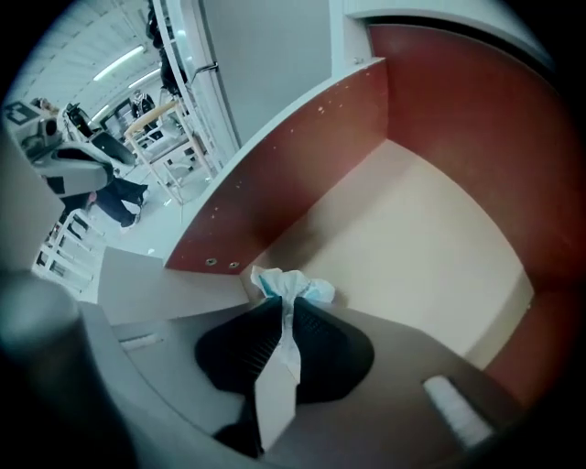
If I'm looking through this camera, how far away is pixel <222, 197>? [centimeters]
9.0 centimeters
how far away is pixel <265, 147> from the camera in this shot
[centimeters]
8.1 centimeters
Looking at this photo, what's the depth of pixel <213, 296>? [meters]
0.130 meters
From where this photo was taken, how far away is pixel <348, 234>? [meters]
0.131 meters
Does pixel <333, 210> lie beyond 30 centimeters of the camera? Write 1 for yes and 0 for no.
0
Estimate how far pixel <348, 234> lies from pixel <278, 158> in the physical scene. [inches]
3.7 inches
